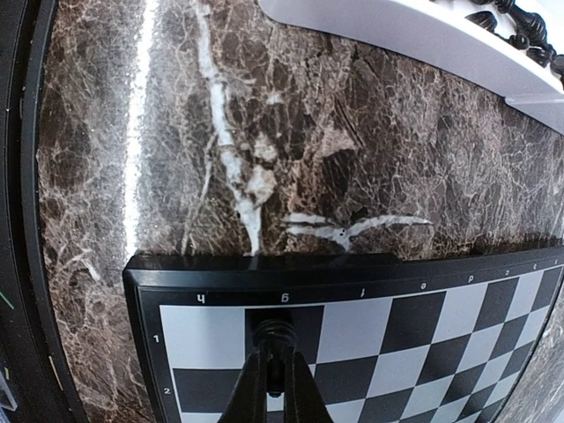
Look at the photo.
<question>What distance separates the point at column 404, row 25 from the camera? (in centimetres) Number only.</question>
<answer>8</answer>
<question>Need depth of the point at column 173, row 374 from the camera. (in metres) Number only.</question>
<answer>0.11</answer>
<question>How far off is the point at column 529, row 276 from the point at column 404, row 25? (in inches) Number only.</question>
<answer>6</answer>
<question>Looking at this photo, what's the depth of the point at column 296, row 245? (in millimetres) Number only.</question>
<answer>125</answer>
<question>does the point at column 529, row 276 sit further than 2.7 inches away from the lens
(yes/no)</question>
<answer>Yes.</answer>
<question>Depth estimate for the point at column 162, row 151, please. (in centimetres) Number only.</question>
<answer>11</answer>
